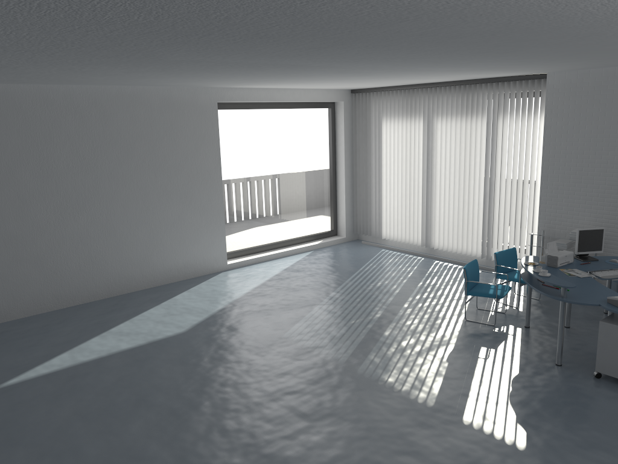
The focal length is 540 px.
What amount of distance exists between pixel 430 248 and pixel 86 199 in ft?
20.4

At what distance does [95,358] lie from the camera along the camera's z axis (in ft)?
20.3

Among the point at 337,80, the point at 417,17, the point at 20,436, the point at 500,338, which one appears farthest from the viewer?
the point at 337,80

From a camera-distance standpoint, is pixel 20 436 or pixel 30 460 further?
pixel 20 436

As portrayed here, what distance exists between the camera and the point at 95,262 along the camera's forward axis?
813cm

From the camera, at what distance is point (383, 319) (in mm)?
7107

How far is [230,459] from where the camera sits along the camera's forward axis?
168 inches

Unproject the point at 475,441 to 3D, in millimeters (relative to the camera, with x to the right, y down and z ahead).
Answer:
(1376, 1724, 4413)

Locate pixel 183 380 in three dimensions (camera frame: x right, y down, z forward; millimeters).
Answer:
(-1308, 1554, 5591)

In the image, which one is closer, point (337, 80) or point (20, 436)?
point (20, 436)

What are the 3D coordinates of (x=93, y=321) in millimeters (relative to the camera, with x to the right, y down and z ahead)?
(-2964, 1231, 7353)

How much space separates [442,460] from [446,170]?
634cm

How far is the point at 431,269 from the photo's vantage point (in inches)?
368

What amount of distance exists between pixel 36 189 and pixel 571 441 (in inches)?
279

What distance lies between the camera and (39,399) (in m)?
5.31

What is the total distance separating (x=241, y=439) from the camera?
4536 mm

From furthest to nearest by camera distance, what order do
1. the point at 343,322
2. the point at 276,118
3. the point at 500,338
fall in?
1. the point at 276,118
2. the point at 343,322
3. the point at 500,338

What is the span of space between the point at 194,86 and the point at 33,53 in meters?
4.46

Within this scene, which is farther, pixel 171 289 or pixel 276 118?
pixel 276 118

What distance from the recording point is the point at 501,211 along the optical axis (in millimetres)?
8964

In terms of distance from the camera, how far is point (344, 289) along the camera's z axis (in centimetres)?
843

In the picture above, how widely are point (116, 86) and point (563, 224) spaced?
704 centimetres

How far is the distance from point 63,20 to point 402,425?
397 cm
